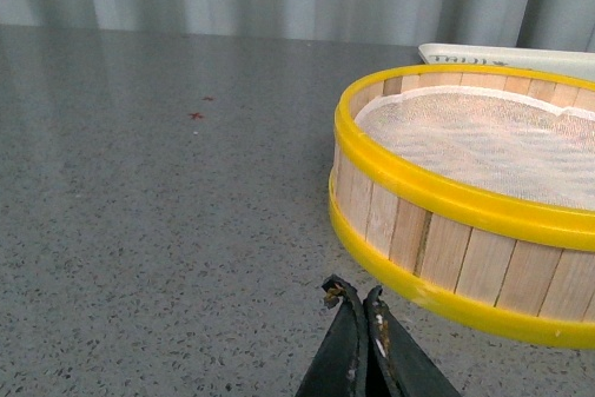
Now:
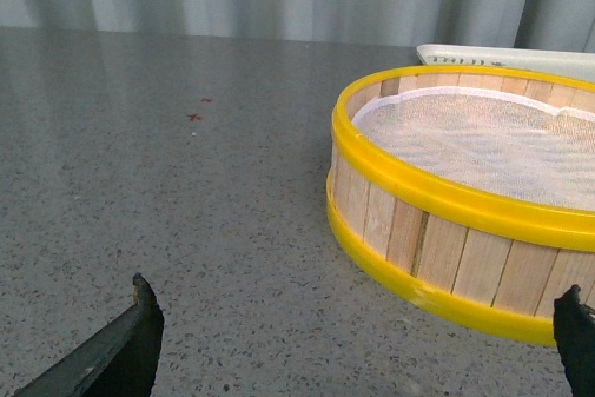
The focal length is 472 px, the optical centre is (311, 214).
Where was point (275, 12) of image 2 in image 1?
[276, 11]
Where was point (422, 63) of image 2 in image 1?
[424, 62]
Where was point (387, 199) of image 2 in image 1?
[390, 198]
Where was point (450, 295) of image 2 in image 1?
[453, 294]
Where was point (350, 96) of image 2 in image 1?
[352, 94]
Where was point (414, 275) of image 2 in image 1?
[416, 274]
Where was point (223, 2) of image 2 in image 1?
[225, 1]
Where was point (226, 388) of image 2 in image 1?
[228, 387]
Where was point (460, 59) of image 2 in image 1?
[462, 58]
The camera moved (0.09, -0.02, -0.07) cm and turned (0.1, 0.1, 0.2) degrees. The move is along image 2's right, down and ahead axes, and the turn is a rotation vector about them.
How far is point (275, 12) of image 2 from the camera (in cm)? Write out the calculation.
Same point in image 1: (276, 11)
Lens distortion: small
Without the rotation = (276, 11) rotated by (-0.1, -0.1, -0.2) degrees = (274, 12)
Disparity in x = 274 - 275 = -1 px, too small to triangulate
Depth: about 69.8 cm
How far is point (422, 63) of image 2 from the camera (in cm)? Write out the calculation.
Same point in image 1: (424, 62)
Lens distortion: small
Without the rotation = (424, 62) rotated by (-0.1, -0.1, -0.2) degrees = (423, 63)
Disparity in x = 423 - 422 = 1 px, too small to triangulate
Depth: about 63.7 cm
